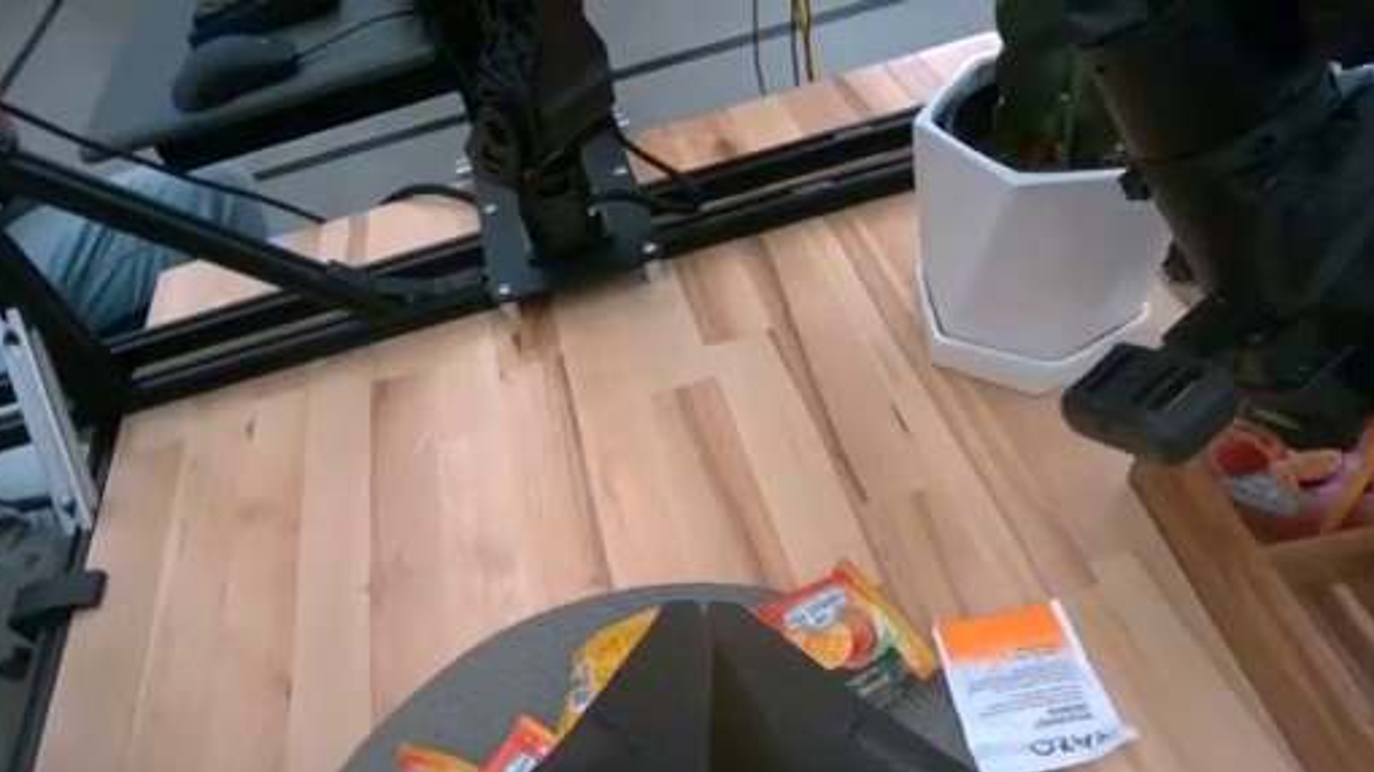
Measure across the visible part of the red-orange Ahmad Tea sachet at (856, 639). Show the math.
True span: about 6.5 cm
Endpoints: (804, 587), (902, 684)
Span in pixels = sqrt((902 - 804)^2 + (684 - 587)^2) = 138 px
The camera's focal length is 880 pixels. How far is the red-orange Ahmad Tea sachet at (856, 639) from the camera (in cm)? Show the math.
Depth = focal length * true span / span in pixels = 880 * 6.5 / 138 = 41.4 cm
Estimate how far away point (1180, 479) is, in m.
0.401
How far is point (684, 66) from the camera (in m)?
2.473
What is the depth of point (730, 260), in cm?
62.5
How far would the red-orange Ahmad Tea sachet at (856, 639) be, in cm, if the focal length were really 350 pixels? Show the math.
Depth = focal length * true span / span in pixels = 350 * 6.5 / 138 = 16.5 cm
